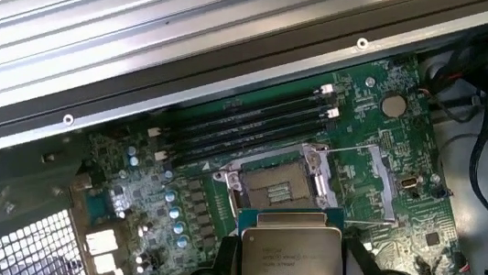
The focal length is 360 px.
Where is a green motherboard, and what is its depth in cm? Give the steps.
Pixel: (166, 174)
Edges: (131, 236), (437, 168)
Size in pixels = √((437 - 131)² + (236 - 168)²) = 313 px
True size ≈ 27.6 cm
Distance from the camera = focal length · true size / size in pixels = 360 · 27.6 / 313 = 31.7 cm
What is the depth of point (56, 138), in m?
0.241
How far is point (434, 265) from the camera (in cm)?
31.6
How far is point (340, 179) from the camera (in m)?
0.314
